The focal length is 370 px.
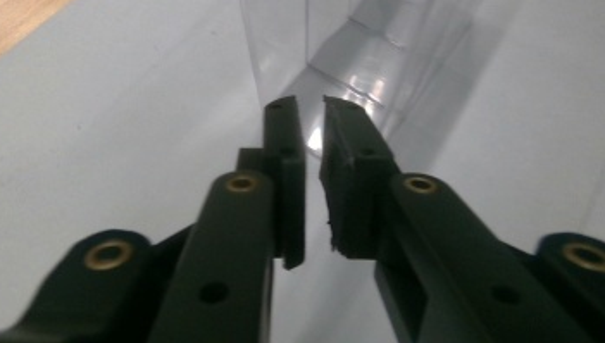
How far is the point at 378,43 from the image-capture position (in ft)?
0.680

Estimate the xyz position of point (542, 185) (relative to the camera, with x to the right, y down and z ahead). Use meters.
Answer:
(0.102, 0.006, 0.165)

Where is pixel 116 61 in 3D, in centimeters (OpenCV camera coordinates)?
(-10.6, -6.3, 20.5)

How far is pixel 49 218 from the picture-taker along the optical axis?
0.166 m

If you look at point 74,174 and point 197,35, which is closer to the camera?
point 74,174

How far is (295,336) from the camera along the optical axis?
0.147 m

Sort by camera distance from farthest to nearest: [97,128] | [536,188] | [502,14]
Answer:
1. [502,14]
2. [97,128]
3. [536,188]

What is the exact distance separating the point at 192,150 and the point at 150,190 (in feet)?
0.089

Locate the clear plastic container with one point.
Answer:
[350, 37]

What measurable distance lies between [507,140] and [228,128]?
13.2cm

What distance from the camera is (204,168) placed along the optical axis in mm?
177

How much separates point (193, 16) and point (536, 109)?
19.1cm

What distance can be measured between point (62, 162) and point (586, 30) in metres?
0.280

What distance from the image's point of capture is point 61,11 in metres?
0.223

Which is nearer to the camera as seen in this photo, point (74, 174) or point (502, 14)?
point (74, 174)

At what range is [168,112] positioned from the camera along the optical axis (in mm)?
190

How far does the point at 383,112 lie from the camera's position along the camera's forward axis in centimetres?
18.8

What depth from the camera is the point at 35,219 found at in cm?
16.6
